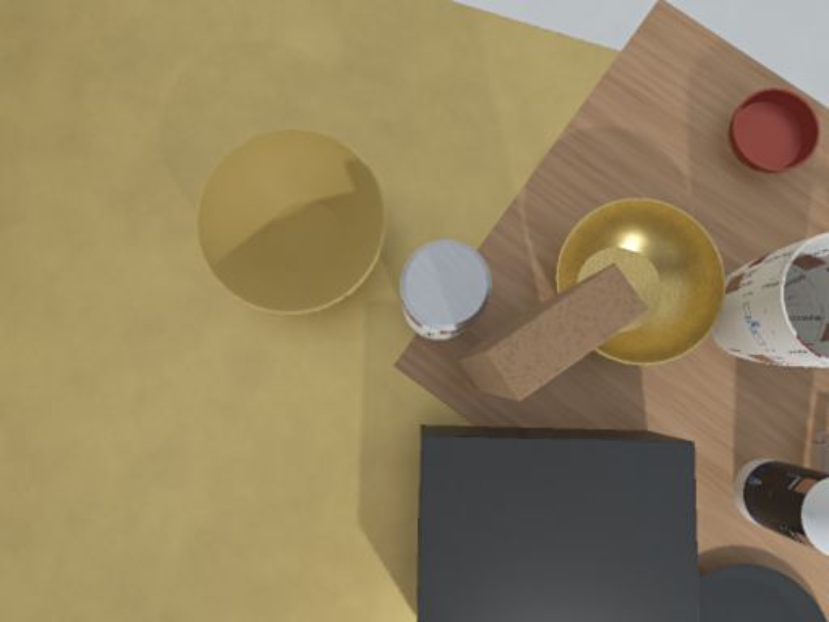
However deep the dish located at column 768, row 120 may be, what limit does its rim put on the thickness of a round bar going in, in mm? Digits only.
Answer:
75
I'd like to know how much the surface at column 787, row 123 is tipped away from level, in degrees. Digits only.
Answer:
1
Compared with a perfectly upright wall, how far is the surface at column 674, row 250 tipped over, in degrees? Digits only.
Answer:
40
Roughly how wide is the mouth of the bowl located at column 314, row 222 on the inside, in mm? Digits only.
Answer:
152
